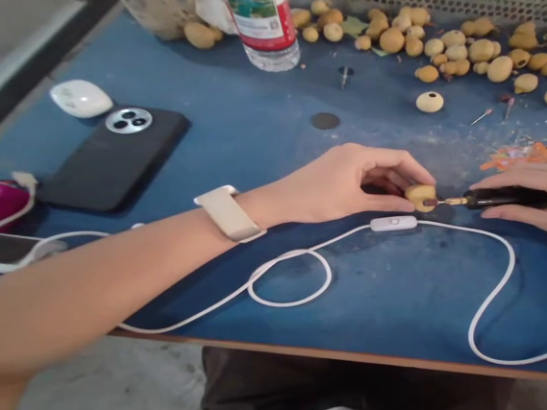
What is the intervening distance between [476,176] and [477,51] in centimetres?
23.1

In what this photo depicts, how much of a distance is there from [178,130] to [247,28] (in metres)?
0.160

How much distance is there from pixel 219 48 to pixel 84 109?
0.198 meters

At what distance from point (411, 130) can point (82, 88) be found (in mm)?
360

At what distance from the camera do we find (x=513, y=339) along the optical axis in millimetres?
190

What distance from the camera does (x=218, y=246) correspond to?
26.1cm

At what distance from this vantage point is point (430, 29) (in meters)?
0.406

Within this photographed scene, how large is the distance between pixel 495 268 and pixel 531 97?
302mm

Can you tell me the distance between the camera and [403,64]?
381 mm

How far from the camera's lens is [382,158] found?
0.234 metres

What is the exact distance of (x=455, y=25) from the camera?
0.396 meters

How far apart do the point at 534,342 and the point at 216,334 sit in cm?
26.5

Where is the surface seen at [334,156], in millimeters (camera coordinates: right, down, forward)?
(50, -52, 241)

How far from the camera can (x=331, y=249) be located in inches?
10.77

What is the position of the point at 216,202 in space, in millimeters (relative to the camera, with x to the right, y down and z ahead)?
(-39, -2, 250)

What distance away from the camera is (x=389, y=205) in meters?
0.250

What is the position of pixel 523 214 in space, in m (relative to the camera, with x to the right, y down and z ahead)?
(0.218, 0.009, 0.214)

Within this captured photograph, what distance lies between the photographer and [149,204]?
1.131 ft
